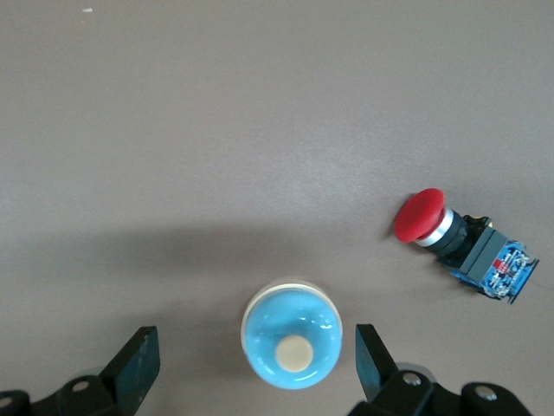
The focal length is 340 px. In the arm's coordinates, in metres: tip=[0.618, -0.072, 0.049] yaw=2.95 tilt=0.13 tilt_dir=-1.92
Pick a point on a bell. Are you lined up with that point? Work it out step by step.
Bell: at (290, 345)
Where the gripper would land: (258, 312)
Offset right in the picture ≈ 0.018 m
Offset up in the picture ≈ -0.014 m
Picture right, in the arm's axes = (cos(yaw), sin(yaw)) = (cos(2.95), sin(2.95)) = (-0.982, 0.190)
Picture up, in the arm's axes = (-sin(yaw), cos(yaw)) = (-0.190, -0.982)
Move = offset right * picture right + offset up * picture up = 0.018 * (-0.982, 0.190) + (-0.014) * (-0.190, -0.982) = (-0.015, 0.017) m
Goal = tip + move = (0.618, -0.072) + (-0.015, 0.017) = (0.603, -0.055) m
Distance to move = sqrt((-0.015)^2 + 0.017^2) = 0.023 m
Lined up (within 0.02 m)? 0.023 >= 0.02, so no
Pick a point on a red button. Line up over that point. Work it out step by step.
Red button: at (422, 217)
Where the gripper would land: (258, 312)
Offset right in the picture ≈ 0.096 m
Offset up in the picture ≈ 0.054 m
Picture right, in the arm's axes = (cos(yaw), sin(yaw)) = (cos(2.95), sin(2.95)) = (-0.982, 0.190)
Picture up, in the arm's axes = (-sin(yaw), cos(yaw)) = (-0.190, -0.982)
Move = offset right * picture right + offset up * picture up = 0.096 * (-0.982, 0.190) + 0.054 * (-0.190, -0.982) = (-0.105, -0.035) m
Goal = tip + move = (0.618, -0.072) + (-0.105, -0.035) = (0.513, -0.107) m
Distance to move = sqrt((-0.105)^2 + (-0.035)^2) = 0.111 m
Already lined up (within 0.02 m)? 0.111 >= 0.02, so no
